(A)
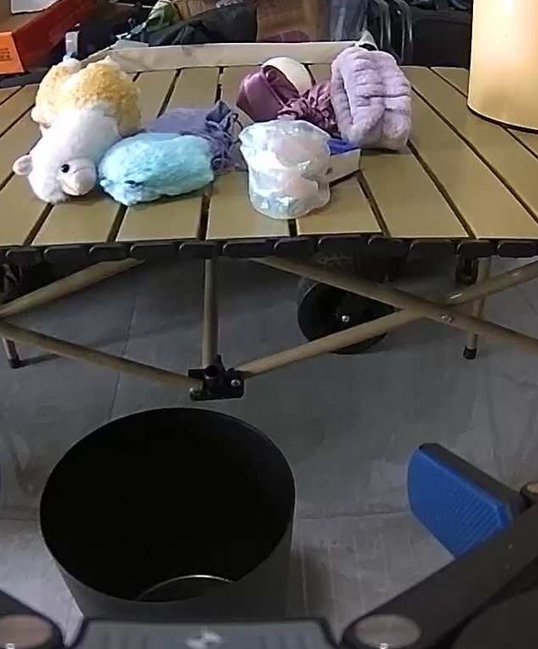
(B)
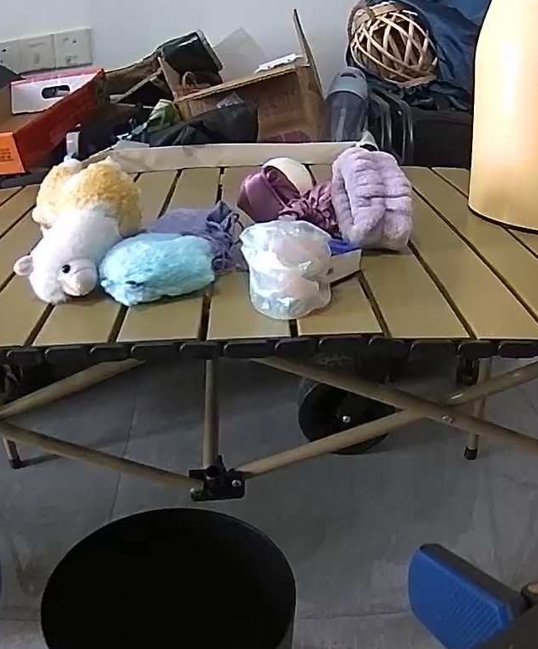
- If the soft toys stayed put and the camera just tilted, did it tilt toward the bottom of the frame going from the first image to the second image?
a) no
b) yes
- a)
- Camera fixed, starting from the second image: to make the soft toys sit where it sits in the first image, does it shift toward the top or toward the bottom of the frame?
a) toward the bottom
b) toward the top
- b)
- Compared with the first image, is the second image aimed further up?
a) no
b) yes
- b)
